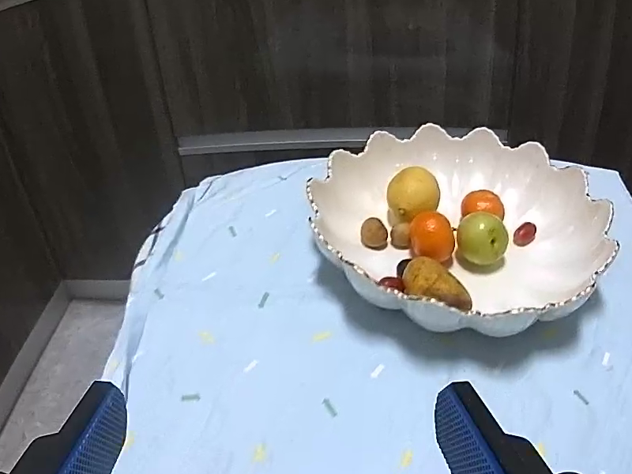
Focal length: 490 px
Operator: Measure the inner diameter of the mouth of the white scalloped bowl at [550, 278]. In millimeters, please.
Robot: 268 millimeters
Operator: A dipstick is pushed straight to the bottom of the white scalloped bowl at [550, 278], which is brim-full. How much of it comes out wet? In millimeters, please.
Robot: 60 millimeters
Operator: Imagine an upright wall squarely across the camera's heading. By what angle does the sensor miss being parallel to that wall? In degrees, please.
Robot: 37°
